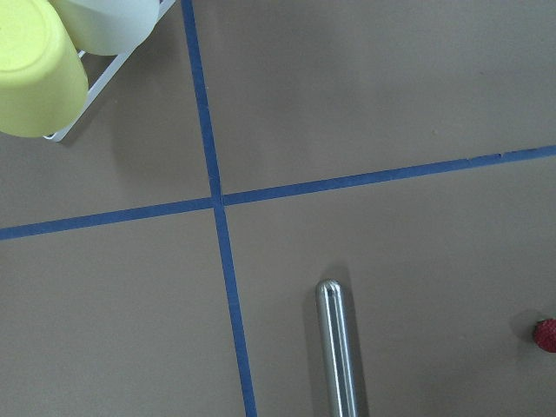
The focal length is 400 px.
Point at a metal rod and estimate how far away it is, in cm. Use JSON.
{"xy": [328, 290], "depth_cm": 35.4}
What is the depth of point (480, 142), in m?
0.375
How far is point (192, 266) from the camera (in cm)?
35.9
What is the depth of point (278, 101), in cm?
36.2
